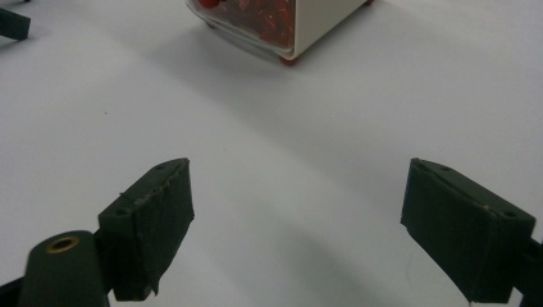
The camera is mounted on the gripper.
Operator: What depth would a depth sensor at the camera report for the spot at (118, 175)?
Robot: 17.6 cm.
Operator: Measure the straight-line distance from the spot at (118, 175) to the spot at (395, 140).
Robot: 18.1 cm.
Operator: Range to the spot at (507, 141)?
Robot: 18.0 cm.
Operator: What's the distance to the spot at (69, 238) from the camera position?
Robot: 6.3 cm.
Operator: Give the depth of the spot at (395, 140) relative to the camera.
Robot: 18.3 cm.
